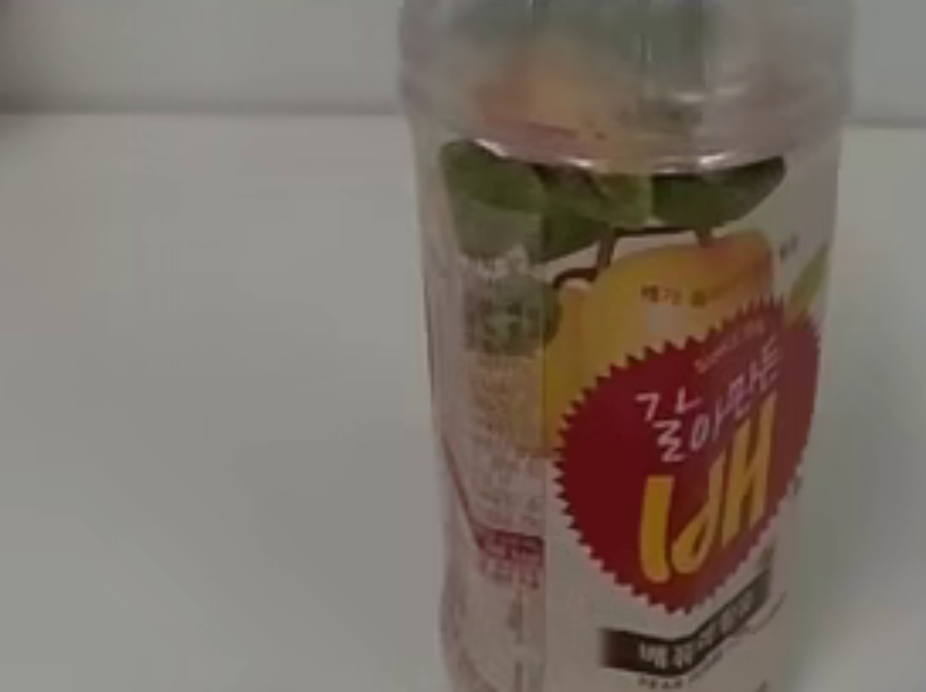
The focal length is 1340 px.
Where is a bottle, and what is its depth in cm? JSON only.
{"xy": [625, 93], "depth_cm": 17.4}
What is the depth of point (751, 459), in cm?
21.4
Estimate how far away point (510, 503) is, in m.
0.217
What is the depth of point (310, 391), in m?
0.362
